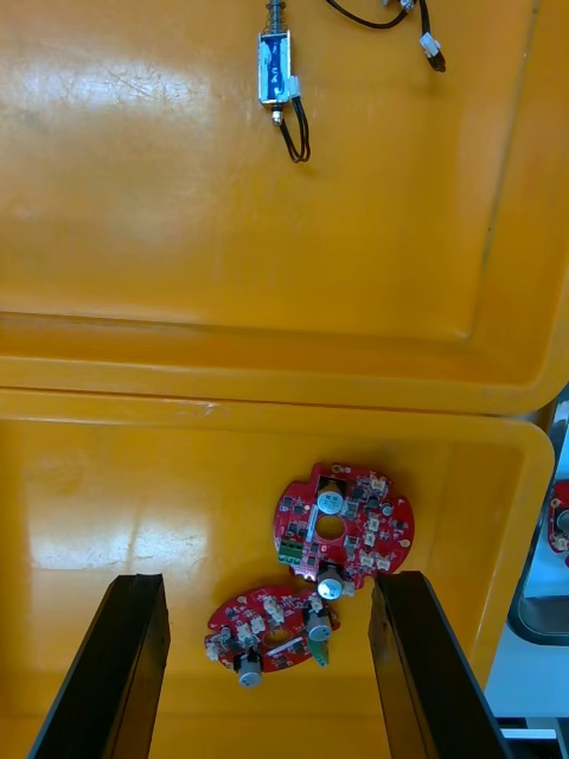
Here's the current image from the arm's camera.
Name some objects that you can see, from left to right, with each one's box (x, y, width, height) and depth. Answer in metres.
yellow plastic tray: [0, 391, 552, 368], 0.297 m
yellow plastic tray: [0, 0, 569, 414], 0.253 m
red circuit board: [204, 587, 136, 87], 0.326 m
red circuit board: [274, 464, 140, 128], 0.299 m
black cable with connector: [280, 96, 32, 68], 0.240 m
black cable with connector: [325, 0, 121, 72], 0.195 m

